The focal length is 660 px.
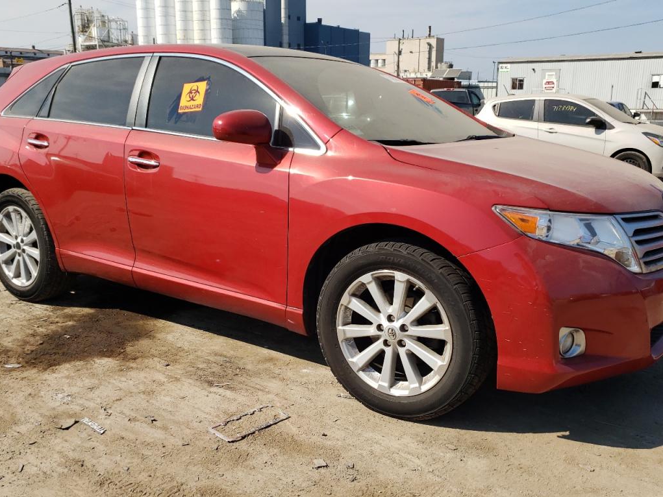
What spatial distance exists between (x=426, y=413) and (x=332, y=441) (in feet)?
1.41

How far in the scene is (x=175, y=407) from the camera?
3.08m

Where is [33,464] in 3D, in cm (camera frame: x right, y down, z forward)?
(-118, 86, 258)

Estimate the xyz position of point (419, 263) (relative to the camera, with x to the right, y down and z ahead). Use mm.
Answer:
(370, 64, 2757)

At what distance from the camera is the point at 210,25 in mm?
60023

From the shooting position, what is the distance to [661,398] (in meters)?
3.21

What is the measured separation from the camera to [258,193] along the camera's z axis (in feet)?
10.5

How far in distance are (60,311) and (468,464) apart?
121 inches

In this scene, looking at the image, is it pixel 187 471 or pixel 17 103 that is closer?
pixel 187 471

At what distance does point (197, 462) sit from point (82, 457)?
473 millimetres

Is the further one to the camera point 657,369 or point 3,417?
point 657,369

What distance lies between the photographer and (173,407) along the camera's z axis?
3090 mm

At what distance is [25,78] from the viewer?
15.0 ft

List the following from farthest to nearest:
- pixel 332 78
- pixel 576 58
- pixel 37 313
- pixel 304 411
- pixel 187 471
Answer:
pixel 576 58
pixel 37 313
pixel 332 78
pixel 304 411
pixel 187 471

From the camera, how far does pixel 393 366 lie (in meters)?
2.93

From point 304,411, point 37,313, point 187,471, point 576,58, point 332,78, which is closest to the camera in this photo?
point 187,471

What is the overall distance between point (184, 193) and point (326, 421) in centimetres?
141

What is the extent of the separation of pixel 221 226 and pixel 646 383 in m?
2.31

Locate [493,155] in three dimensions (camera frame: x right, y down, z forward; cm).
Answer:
(78, -45, 318)

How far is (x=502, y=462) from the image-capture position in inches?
104

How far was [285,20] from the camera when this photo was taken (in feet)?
221

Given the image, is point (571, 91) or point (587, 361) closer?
point (587, 361)

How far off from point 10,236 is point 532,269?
3.61m
